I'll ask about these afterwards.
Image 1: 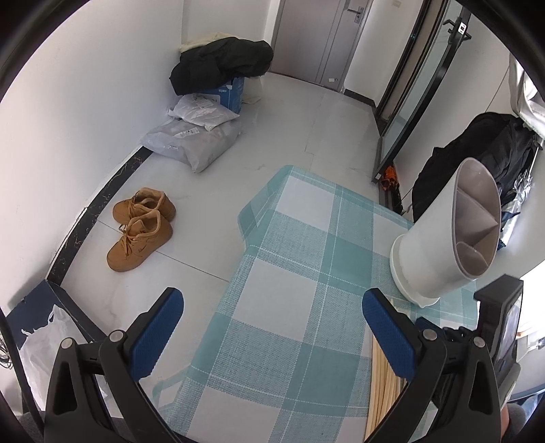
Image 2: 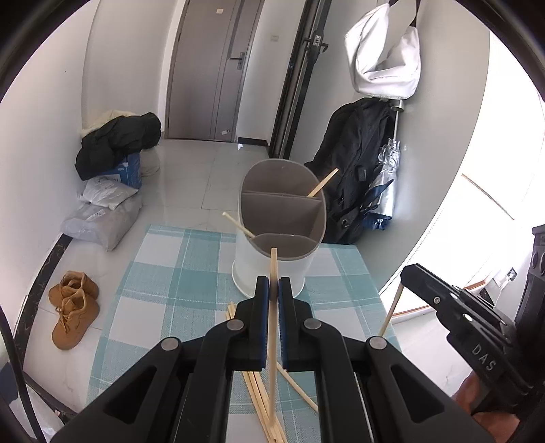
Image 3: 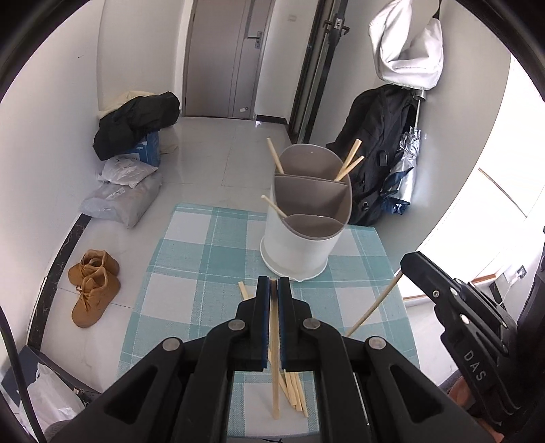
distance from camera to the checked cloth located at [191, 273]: 297 mm.
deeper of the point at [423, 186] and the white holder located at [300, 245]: The point at [423, 186].
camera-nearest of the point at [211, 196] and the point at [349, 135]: The point at [349, 135].
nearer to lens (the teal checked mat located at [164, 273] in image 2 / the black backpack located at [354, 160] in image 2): The teal checked mat.
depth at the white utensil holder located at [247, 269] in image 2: 261 mm.
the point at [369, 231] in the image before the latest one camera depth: 554 mm.
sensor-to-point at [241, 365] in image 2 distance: 63 mm.
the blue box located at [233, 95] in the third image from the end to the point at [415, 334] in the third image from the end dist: 1171 mm.
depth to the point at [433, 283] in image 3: 106 mm.
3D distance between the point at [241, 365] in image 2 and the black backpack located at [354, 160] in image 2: 465 mm.
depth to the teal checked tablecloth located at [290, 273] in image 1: 226 mm.
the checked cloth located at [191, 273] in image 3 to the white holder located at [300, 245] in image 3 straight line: 167 mm.
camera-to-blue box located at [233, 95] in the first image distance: 917 mm.
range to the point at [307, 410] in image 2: 178 mm.
